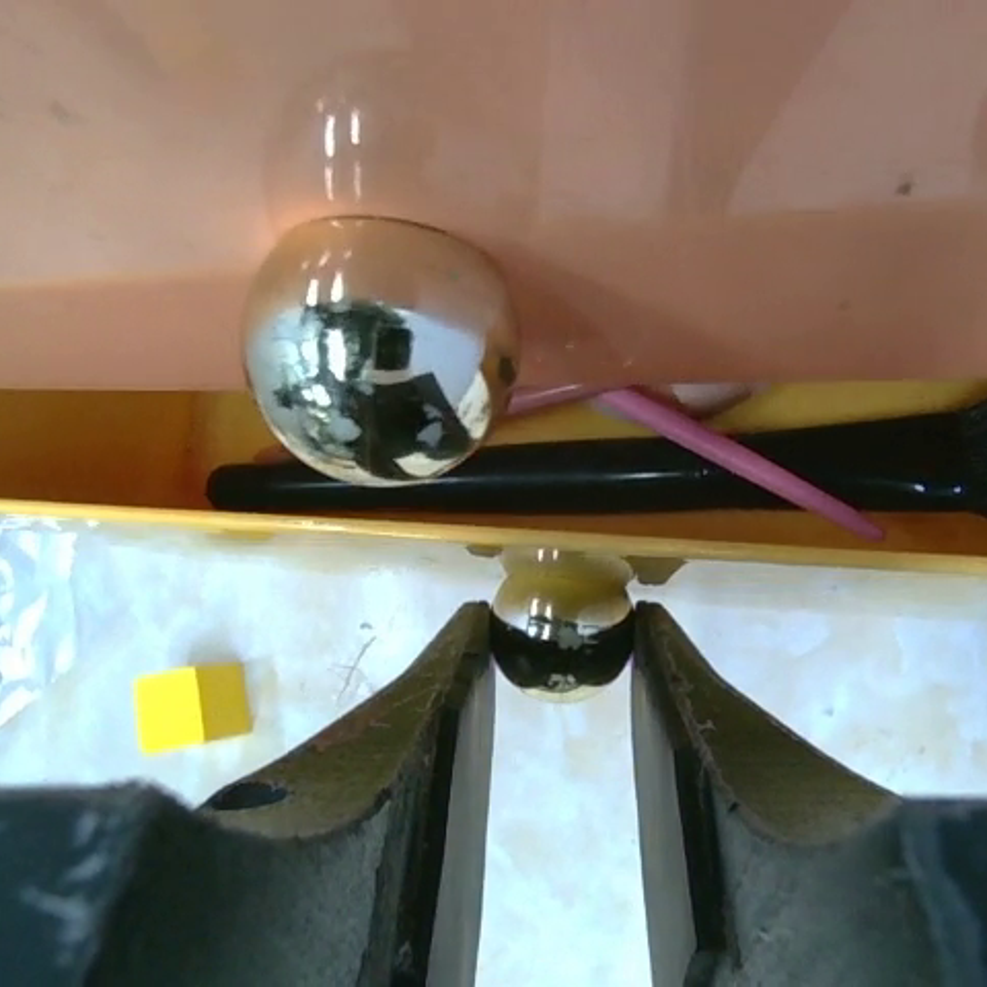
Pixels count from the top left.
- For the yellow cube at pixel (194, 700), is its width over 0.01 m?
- Yes
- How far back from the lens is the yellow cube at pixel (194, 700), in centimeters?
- ~29 cm
